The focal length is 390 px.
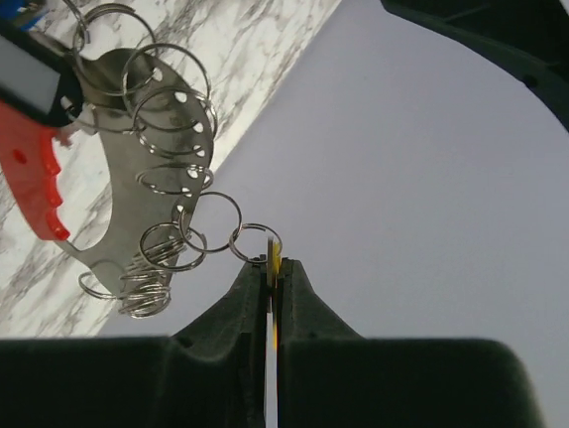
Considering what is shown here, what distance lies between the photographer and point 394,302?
61.6 cm

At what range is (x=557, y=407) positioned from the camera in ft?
1.820

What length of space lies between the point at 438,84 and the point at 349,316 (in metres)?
0.454

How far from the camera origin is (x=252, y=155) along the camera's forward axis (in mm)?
703

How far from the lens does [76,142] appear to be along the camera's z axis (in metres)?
0.360

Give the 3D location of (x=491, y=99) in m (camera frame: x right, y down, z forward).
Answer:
(0.379, -0.209, 0.700)

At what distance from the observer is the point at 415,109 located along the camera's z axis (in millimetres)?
705

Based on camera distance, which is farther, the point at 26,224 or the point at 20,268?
the point at 20,268

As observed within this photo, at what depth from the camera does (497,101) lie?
0.698m

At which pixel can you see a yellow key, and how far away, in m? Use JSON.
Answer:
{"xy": [273, 254], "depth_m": 0.141}

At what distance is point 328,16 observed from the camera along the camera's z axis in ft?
2.455

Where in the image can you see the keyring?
(146, 184)

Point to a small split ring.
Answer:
(255, 242)

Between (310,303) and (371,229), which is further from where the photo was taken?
(371,229)

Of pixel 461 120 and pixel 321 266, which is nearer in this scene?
pixel 321 266

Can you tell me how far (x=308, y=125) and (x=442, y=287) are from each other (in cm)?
36.2

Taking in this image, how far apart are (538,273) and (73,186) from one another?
0.665 m

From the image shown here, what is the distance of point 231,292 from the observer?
0.344 feet

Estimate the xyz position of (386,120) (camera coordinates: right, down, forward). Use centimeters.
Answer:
(18.5, -16.9, 70.4)

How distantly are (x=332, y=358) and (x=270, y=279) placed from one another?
8.5 centimetres
